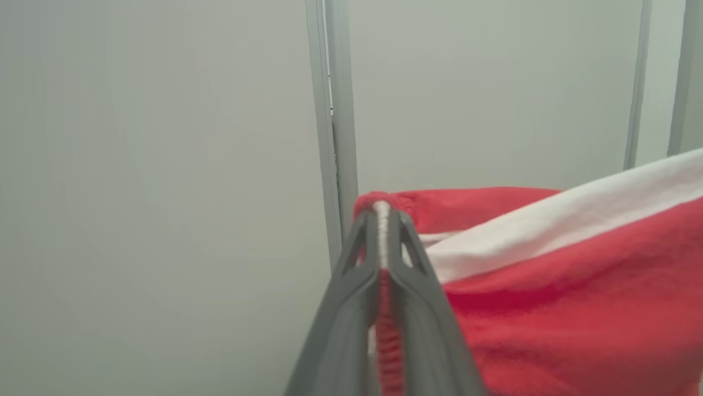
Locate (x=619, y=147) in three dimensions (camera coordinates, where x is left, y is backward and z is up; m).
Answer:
(-0.761, -0.945, 0.140)

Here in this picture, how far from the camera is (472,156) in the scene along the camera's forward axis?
738 mm

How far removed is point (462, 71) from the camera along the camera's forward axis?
2.224 feet

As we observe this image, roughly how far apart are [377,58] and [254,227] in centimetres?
34.4

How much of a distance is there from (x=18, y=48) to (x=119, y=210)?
214mm

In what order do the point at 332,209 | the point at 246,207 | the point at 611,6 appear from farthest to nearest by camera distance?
the point at 611,6 > the point at 332,209 > the point at 246,207

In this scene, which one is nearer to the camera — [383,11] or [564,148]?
[383,11]

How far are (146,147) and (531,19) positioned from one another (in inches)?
29.96

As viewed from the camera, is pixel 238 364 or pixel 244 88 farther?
pixel 238 364

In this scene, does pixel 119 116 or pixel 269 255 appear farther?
pixel 269 255

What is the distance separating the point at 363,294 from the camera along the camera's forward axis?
0.251 ft

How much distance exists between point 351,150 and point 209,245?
0.873ft

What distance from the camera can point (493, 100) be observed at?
28.55 inches

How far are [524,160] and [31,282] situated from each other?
0.881 metres

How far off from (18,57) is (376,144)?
19.03 inches

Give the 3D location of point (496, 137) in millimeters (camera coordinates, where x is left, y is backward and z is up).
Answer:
(-314, -752, 130)

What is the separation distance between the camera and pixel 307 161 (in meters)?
0.592

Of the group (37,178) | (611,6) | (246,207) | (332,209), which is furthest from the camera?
(611,6)

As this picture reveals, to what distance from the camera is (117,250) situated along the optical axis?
0.509 m

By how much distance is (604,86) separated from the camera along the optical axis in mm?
864

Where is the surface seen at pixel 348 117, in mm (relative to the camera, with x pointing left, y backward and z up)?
(4, -613, 137)

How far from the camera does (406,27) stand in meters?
0.610

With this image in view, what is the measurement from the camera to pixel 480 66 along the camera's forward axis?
0.693 m
